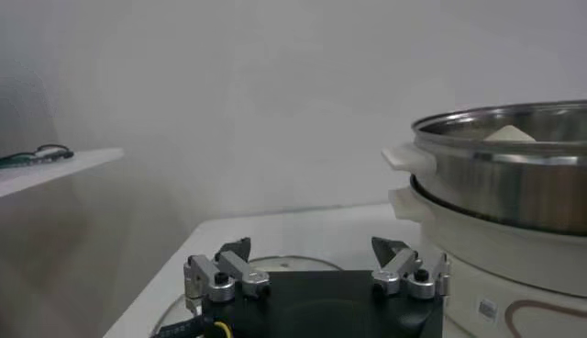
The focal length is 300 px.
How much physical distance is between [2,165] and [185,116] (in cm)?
33.1

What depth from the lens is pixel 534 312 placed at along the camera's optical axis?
26.0 cm

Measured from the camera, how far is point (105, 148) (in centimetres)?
71.8

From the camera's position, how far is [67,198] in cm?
75.9

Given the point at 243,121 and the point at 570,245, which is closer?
the point at 570,245

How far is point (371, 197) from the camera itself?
0.714m

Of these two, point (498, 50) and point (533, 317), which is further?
point (498, 50)

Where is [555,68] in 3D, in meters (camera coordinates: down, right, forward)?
(-0.214, 0.536, 0.617)

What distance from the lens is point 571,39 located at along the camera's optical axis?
1.971ft

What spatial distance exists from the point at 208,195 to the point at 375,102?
0.446m

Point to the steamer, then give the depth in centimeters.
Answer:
[514, 184], 24.3 centimeters

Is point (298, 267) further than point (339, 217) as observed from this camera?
No

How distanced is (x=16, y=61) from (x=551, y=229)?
0.988m

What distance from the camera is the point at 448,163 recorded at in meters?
0.294

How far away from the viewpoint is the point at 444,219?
31.3 cm

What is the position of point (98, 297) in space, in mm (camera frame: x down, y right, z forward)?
(349, -553, 833)

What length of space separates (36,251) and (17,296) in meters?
0.167

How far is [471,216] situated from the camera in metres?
0.278
